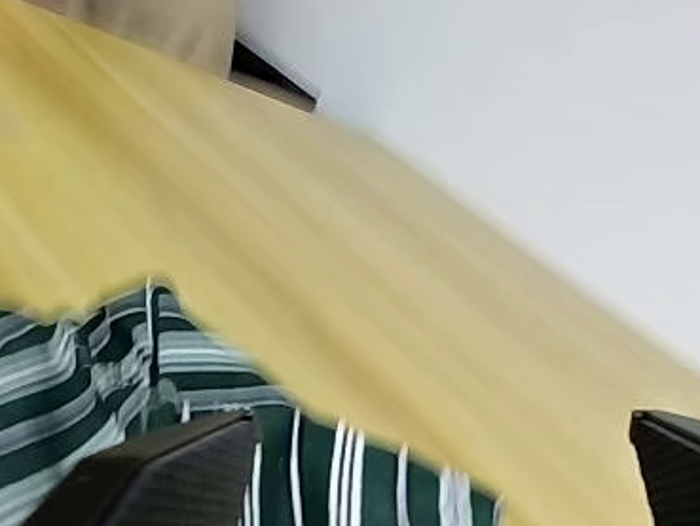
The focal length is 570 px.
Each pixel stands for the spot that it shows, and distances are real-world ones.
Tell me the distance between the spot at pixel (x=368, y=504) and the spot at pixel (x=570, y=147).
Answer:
Roughly 599 mm
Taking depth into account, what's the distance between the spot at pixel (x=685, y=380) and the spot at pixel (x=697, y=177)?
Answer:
Roughly 226 mm
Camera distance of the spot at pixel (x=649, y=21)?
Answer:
Roughly 652 mm
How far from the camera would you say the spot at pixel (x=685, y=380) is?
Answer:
Roughly 589 mm
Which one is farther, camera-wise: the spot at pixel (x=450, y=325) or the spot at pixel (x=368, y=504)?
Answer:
The spot at pixel (x=450, y=325)
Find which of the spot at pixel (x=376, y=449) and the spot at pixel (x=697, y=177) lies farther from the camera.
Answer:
The spot at pixel (x=697, y=177)
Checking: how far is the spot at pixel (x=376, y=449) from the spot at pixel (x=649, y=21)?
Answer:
Roughly 612 mm
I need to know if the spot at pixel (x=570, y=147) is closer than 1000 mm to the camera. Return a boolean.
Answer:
True
